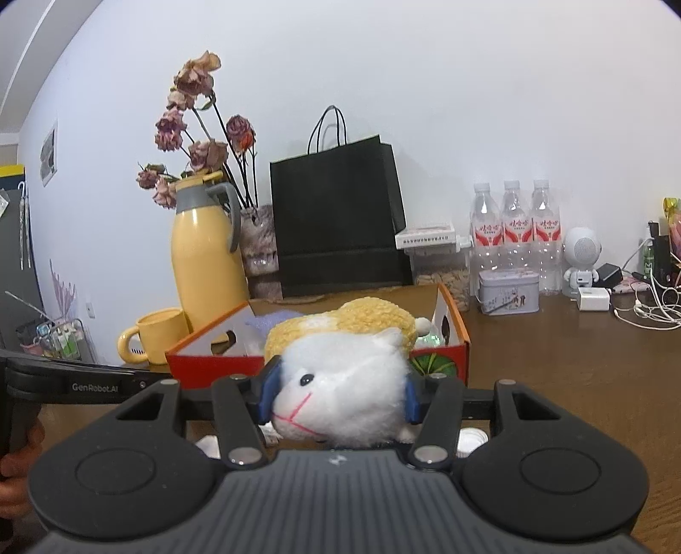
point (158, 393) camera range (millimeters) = 77
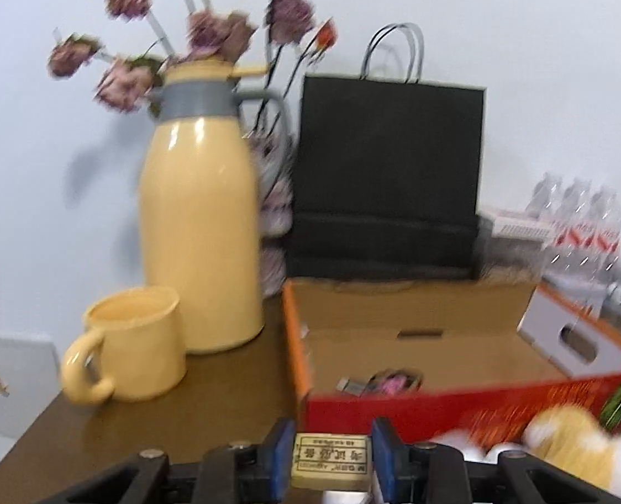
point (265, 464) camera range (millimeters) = 95
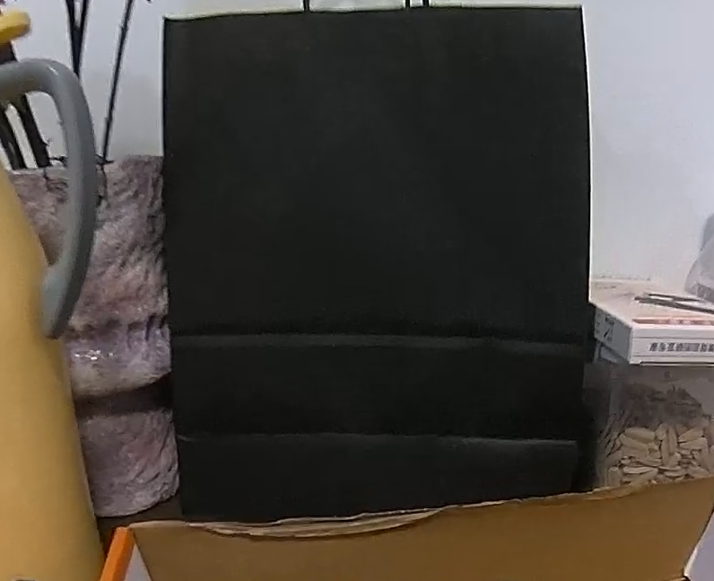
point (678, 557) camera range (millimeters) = 332
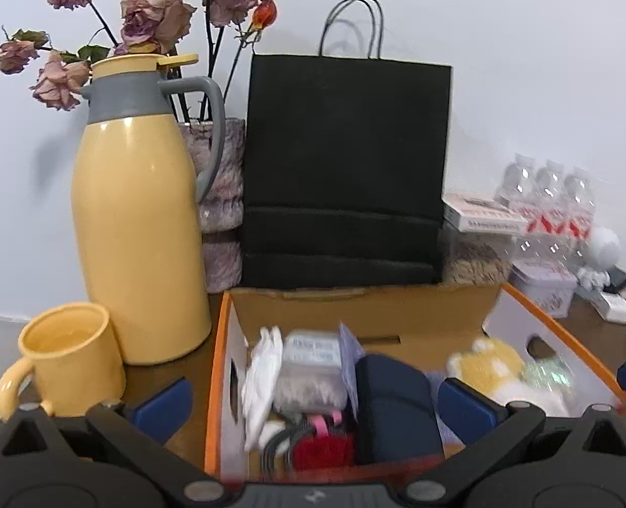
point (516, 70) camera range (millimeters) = 496
